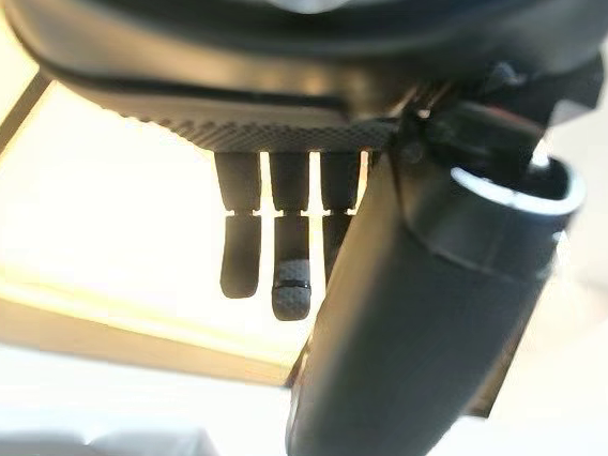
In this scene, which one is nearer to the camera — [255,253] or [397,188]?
[397,188]

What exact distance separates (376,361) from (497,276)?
0.026m

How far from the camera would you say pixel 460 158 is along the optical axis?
49 mm

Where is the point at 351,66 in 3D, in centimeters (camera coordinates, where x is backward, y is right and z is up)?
(-4.6, 0.7, 2.2)

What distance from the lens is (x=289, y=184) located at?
0.131 metres

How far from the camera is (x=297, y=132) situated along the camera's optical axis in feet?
0.234

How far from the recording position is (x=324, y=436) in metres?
0.071

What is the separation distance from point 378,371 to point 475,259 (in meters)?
0.028

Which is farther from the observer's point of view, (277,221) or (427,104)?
(277,221)

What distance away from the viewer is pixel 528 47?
4.3 centimetres

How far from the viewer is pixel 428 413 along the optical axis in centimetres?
6.1

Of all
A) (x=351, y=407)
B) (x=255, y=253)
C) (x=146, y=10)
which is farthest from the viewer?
(x=255, y=253)

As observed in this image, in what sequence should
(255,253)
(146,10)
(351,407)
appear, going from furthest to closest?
(255,253)
(351,407)
(146,10)

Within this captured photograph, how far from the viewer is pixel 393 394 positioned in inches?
2.37

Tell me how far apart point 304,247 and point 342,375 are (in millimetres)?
76

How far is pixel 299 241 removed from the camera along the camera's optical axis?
135 millimetres

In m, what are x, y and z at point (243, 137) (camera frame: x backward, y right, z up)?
(-0.076, -0.014, 0.020)

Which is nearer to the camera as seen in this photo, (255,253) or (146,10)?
(146,10)

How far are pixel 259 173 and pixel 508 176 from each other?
0.096 meters

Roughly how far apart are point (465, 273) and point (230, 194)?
99 mm

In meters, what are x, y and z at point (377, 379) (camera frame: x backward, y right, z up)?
(-0.060, 0.014, -0.029)

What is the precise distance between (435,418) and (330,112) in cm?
6.2

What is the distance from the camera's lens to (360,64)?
46 mm
